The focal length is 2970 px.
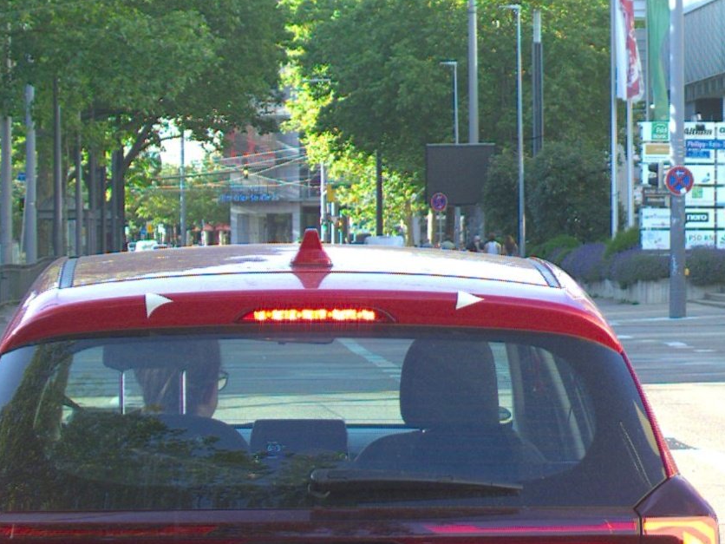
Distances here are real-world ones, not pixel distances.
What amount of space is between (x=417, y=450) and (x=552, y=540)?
299mm

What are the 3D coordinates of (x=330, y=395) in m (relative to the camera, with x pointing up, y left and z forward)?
(-0.22, 0.06, 5.27)

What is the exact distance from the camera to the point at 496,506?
5144mm

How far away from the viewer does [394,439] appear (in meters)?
5.23

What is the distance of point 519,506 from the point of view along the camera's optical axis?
5139 millimetres

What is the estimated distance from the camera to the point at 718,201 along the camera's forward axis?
68.5 meters

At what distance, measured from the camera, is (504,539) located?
204 inches

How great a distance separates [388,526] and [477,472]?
0.18 m

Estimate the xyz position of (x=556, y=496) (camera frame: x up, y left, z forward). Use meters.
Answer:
(-0.40, -0.35, 5.33)

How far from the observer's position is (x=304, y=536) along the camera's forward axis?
17.0 ft

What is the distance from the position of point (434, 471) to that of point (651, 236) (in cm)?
6804

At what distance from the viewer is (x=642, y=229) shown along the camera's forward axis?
241 feet

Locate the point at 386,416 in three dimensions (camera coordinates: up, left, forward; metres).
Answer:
(-0.25, -0.04, 5.14)

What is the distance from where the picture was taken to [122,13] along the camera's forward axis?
216 ft

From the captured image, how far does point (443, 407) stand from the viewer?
208 inches
